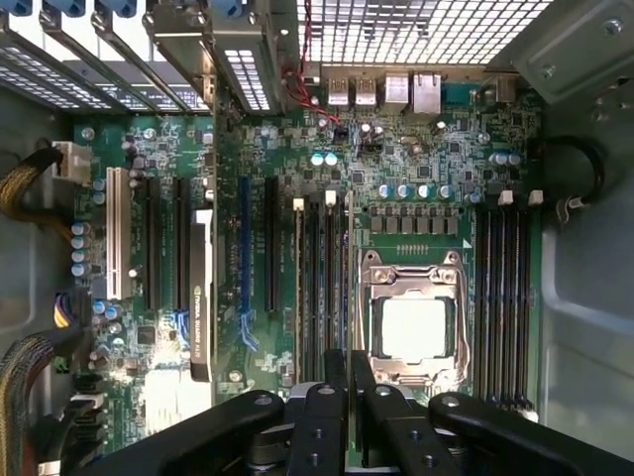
Estimate the true distance between the spot at column 593, row 260 and the spot at column 424, row 445. Report lengths in m.
0.206
What's the depth of the spot at column 536, row 323 in this frame, in m?
0.271
Tell me if the spot at column 62, row 416 is nearer to the camera than 0.13 m.
no
Do you think the spot at column 424, row 445 or the spot at column 305, row 105 is closer to the camera?
spot at column 424, row 445
